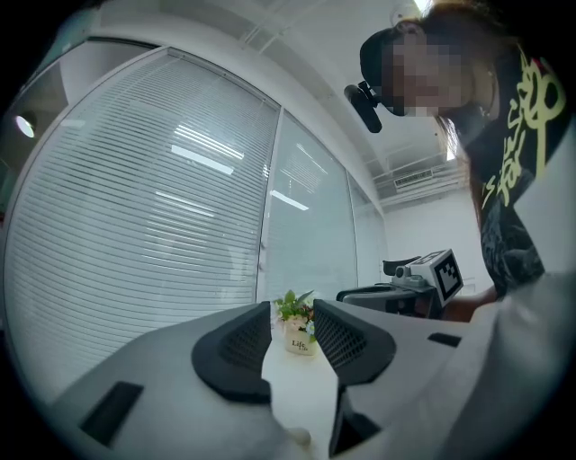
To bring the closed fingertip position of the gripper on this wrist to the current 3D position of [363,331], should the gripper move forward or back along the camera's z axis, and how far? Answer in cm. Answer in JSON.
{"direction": "back", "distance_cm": 5.5}

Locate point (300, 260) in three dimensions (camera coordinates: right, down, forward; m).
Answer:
(0.059, 0.167, 0.740)

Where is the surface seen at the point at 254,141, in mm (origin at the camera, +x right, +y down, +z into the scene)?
(-207, -529, 699)

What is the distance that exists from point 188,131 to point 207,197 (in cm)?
34.3

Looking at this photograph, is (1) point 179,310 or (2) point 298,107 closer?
(1) point 179,310

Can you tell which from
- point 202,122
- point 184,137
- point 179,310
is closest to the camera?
point 179,310

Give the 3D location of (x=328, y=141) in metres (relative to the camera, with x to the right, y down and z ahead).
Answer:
(0.449, -1.048, 1.378)

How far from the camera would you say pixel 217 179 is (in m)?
0.52

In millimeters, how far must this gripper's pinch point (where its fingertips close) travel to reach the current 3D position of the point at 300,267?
640

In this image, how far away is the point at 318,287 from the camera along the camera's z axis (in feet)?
2.64

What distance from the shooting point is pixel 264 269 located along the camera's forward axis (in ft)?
1.85

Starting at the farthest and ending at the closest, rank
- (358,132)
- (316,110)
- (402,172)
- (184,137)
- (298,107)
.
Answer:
(402,172) > (358,132) > (316,110) > (298,107) > (184,137)

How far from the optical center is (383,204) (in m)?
2.88

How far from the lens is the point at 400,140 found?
1855 millimetres

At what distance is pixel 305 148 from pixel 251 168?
63.9 centimetres

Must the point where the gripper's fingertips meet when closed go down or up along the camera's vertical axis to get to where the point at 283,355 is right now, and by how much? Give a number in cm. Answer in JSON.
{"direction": "down", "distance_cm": 32.8}

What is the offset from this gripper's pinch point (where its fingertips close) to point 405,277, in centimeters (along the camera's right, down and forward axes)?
(18.6, 2.4, 7.0)

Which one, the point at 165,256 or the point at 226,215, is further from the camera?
the point at 226,215

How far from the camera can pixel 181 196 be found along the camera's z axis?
1.347ft

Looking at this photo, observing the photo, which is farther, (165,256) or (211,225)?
(211,225)

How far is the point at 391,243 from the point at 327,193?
2782 mm

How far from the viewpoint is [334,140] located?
1553 mm

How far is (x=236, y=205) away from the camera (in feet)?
1.84

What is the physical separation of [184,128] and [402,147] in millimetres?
3355

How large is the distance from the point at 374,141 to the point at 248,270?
9.733ft

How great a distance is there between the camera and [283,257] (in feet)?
2.18

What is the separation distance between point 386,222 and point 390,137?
6.496 ft
